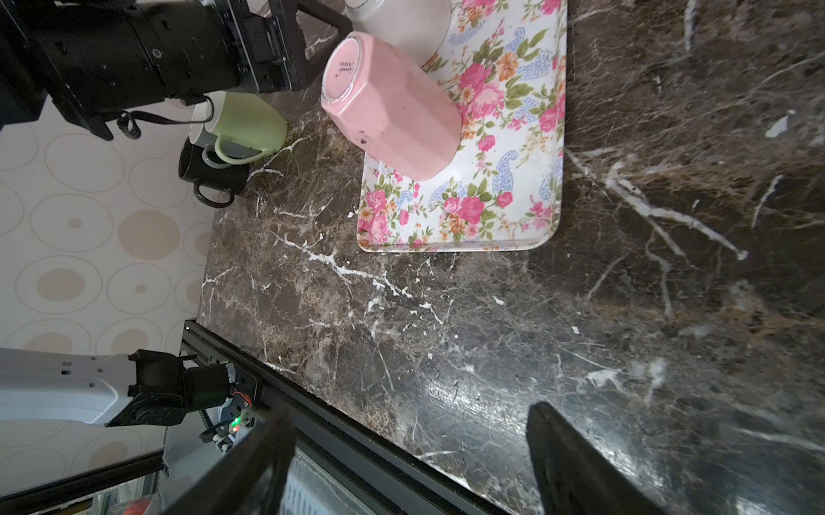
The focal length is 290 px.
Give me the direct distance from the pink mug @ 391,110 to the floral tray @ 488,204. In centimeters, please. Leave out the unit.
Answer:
10.8
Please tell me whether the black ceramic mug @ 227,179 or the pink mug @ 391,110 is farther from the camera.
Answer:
black ceramic mug
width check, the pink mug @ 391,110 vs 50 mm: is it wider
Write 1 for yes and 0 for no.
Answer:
1
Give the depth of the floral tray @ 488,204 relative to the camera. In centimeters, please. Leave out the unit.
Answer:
25.1
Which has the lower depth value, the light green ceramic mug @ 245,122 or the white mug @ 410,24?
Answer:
white mug
